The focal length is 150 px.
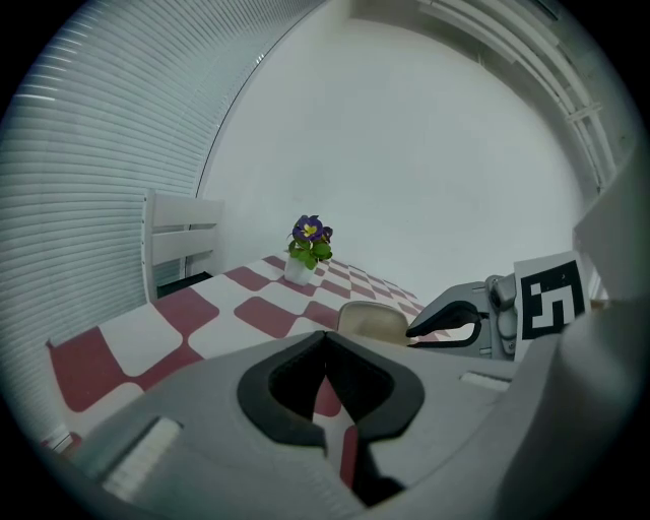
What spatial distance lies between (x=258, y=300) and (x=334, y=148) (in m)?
0.725

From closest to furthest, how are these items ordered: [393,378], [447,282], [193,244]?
[393,378], [193,244], [447,282]

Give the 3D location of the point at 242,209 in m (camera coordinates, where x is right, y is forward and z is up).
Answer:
(-0.429, 0.720, 0.259)

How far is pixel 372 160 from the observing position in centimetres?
62.5

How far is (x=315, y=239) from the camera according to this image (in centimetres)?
29.0

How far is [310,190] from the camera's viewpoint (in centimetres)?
68.9

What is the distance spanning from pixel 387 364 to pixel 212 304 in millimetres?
222

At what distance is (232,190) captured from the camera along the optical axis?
2.068ft

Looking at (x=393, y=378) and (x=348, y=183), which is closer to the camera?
(x=393, y=378)

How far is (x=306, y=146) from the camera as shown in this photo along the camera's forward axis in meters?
0.640

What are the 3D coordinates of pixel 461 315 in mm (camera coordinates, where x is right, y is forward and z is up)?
(168, 146, -69)

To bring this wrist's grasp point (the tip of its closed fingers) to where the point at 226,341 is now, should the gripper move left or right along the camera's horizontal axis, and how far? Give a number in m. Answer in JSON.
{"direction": "left", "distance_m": 0.117}

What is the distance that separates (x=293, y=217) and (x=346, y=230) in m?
0.267

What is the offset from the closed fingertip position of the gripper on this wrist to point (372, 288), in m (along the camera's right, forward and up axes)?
(0.160, 0.417, -0.052)

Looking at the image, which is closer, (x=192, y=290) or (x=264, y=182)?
(x=192, y=290)

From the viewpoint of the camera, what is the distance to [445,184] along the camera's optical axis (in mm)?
599

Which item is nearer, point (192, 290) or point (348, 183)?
point (192, 290)

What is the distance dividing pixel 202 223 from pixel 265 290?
523 millimetres

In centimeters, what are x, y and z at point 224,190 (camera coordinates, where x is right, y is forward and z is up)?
(-45.2, 58.9, 31.3)

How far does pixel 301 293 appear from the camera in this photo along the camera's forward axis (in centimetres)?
31.6

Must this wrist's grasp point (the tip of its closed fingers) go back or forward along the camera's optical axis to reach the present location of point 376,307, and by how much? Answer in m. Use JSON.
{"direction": "forward", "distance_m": 0.130}

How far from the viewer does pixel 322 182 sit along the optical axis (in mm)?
674

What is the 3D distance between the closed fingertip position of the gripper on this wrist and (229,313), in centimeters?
15.6

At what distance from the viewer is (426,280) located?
2.300 feet

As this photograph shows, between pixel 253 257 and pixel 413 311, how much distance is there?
783 mm

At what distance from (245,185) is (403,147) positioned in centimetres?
79.6

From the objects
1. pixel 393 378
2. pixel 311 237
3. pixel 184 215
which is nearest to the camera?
pixel 393 378
